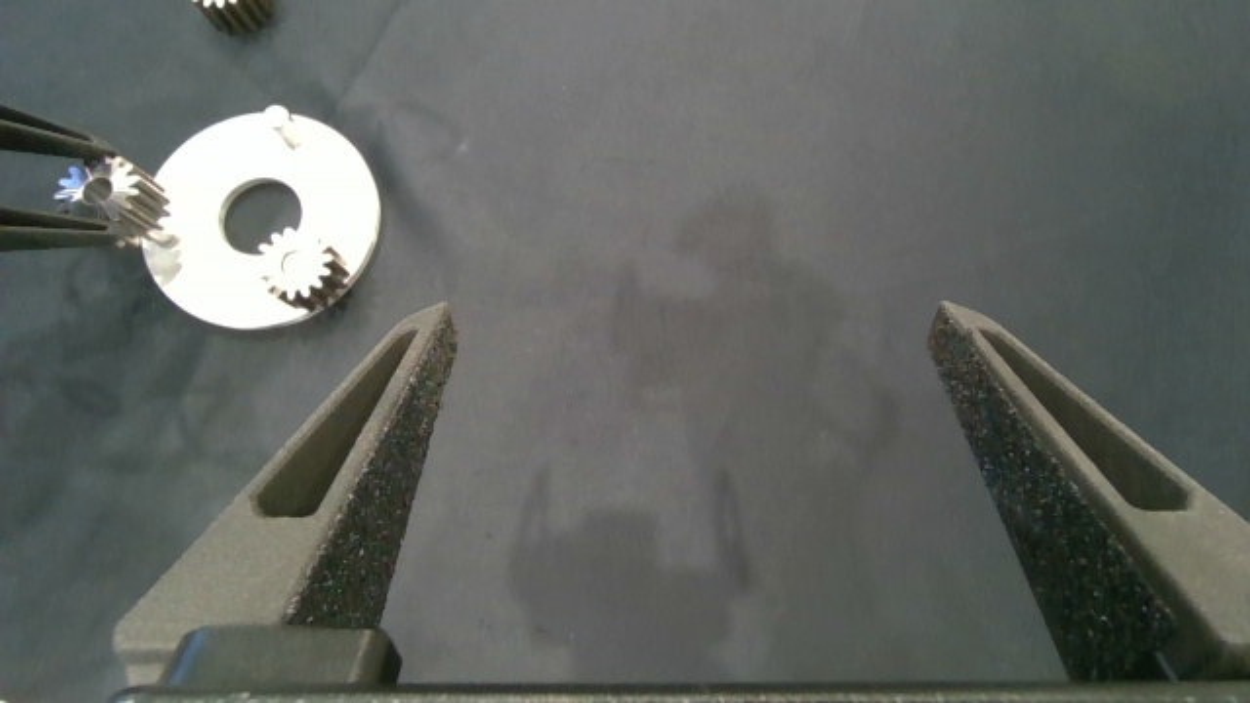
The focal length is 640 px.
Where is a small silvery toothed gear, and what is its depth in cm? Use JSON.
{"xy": [110, 192], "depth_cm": 32.3}
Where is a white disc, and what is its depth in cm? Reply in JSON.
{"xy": [237, 157], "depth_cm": 38.3}
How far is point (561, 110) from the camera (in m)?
0.409
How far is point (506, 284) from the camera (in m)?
0.384
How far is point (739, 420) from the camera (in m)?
0.371
